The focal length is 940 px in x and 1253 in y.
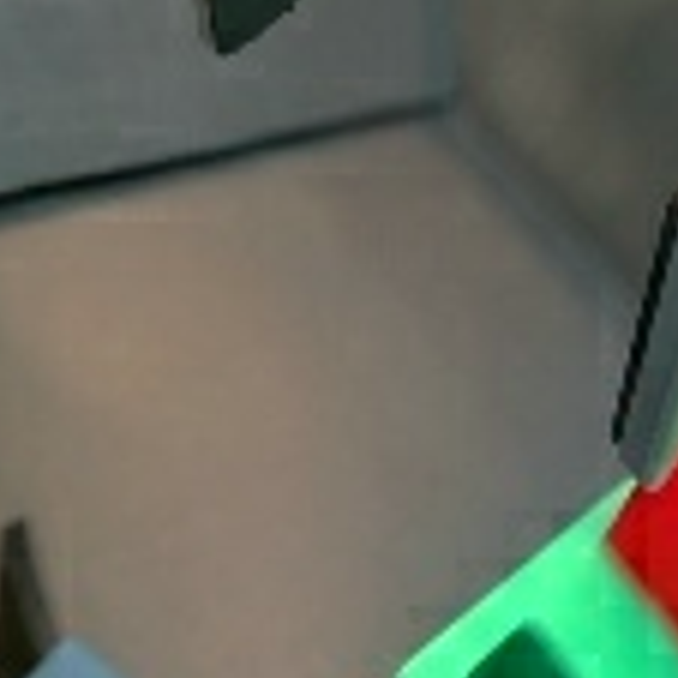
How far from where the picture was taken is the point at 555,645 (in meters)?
0.305

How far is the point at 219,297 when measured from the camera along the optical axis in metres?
0.428

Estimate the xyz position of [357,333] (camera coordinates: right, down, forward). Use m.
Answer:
(0.009, -0.002, 0.448)

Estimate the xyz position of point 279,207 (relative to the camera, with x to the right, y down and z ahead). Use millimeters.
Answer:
(-30, -51, 485)

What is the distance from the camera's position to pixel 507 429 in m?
0.447

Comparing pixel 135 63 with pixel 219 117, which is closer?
pixel 135 63

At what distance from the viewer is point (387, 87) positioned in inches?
22.73

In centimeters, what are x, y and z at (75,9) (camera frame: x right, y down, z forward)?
(-11.9, -11.3, 43.5)

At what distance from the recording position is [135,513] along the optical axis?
0.342m

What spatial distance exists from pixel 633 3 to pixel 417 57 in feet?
0.442

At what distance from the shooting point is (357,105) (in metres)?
0.559

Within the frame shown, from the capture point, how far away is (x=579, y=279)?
553 millimetres

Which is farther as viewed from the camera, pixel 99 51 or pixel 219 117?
pixel 219 117

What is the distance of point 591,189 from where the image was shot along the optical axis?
577 mm

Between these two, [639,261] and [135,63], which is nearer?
[135,63]

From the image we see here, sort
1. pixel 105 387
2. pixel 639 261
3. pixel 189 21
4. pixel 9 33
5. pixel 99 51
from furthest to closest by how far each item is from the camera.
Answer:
pixel 639 261
pixel 189 21
pixel 99 51
pixel 9 33
pixel 105 387

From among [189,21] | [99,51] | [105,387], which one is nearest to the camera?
[105,387]

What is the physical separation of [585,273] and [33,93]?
0.319 metres

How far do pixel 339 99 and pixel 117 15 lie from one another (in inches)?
5.68

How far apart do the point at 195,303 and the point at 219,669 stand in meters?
0.142

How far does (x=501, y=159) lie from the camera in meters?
0.604

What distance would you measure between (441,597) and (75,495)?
14.2cm

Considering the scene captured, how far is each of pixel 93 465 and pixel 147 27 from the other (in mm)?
187
